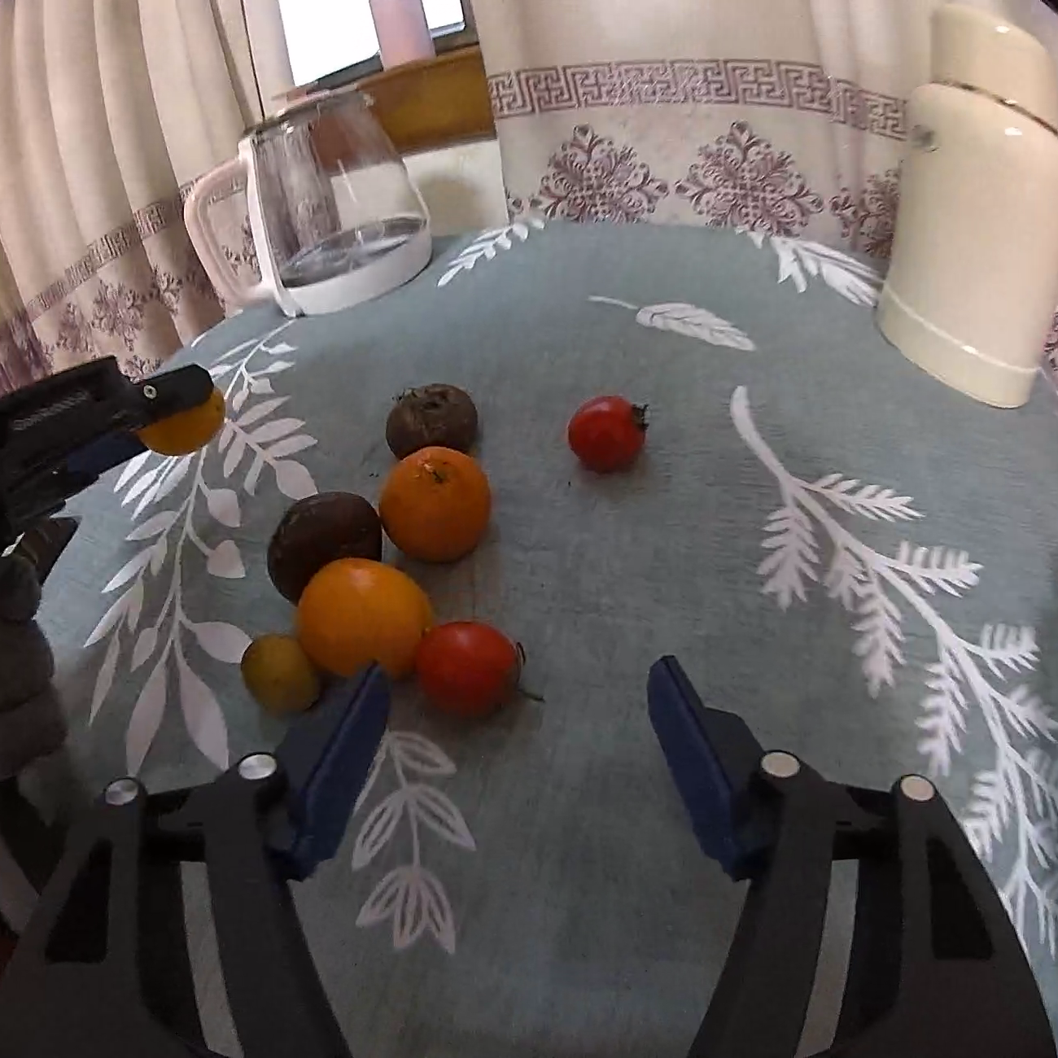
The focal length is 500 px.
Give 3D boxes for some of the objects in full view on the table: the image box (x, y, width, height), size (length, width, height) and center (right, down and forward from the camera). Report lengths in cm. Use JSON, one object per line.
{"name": "red cherry tomato", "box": [415, 622, 105, 95], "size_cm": [2.6, 2.2, 2.0], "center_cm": [-1.6, 4.0, 13.1]}

